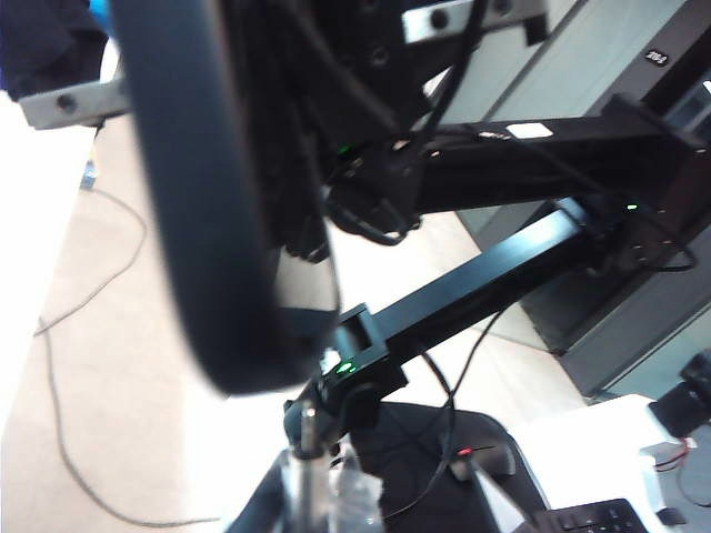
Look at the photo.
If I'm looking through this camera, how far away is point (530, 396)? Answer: 2.56 m
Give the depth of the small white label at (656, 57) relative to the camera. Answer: 2.85 m
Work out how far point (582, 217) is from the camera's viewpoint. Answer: 0.37 m
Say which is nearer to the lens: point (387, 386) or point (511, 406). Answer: Point (387, 386)
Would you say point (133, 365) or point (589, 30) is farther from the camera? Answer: Point (589, 30)
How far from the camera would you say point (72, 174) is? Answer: 0.58 m
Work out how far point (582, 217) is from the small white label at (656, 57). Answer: 3.12 m
